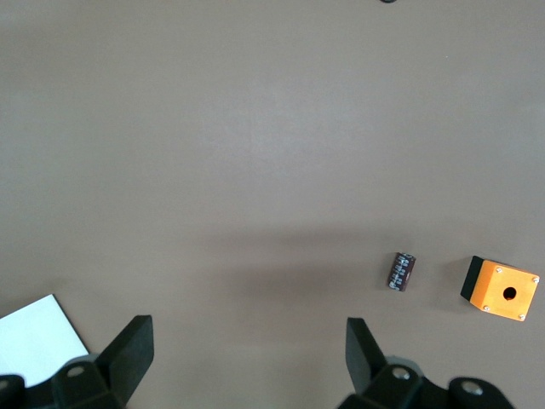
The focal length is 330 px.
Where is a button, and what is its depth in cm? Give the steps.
Location: (496, 288)
Edge pixels: (492, 313), (506, 265)
Span in the image = √((506 − 492)² + (313 − 265)²) = 50 px
Real span ≈ 8.0 cm
Depth = focal length × real span / span in the image = 330 × 8.0 / 50 = 52.8 cm
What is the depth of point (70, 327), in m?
0.606
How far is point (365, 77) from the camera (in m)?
0.550
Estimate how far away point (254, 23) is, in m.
0.547
